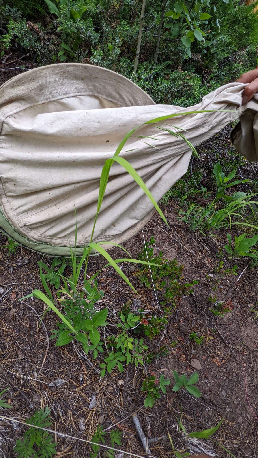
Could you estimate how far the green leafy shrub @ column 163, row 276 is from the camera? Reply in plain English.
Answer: Depth: 67.5 centimetres.
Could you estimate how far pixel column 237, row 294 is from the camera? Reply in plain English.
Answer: Depth: 75.0 centimetres.
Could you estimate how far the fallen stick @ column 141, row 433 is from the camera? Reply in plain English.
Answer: Depth: 50.1 centimetres.
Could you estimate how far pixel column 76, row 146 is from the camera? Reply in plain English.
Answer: Depth: 53.6 centimetres.
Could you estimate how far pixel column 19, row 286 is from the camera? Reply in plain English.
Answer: Depth: 60.0 centimetres.
